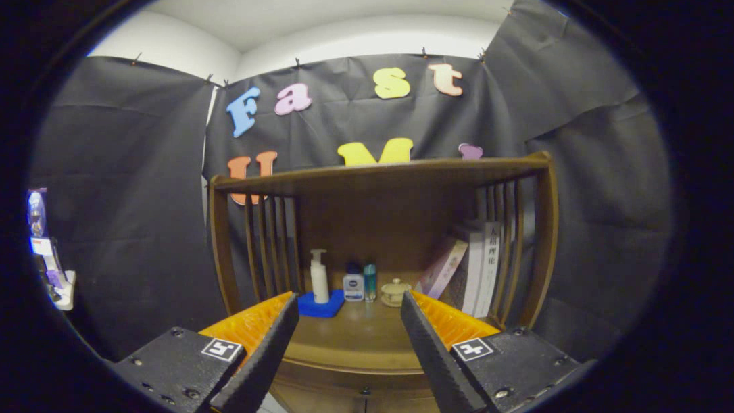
Q1. Identify whichever of pixel (164, 226) and the slim teal bottle at (370, 282) lies farther from the camera.
A1. Pixel (164, 226).

Q2. The white pump bottle at (319, 278) closer than 40 cm to the lens? (yes/no)
A2. No.

Q3. What is the true 3D distance from the slim teal bottle at (370, 282) to the white pump bottle at (319, 278)?
A3. Approx. 14.7 cm.

Q4. how far pixel (172, 260) from pixel (317, 145)
A4. Approx. 102.7 cm.

Q5. Is pixel (172, 260) or is pixel (466, 229) the farther one from the camera?
A5. Pixel (172, 260).

Q6. Please verify whether the lens is less than 30 cm from pixel (322, 195). (yes/no)
A6. No.

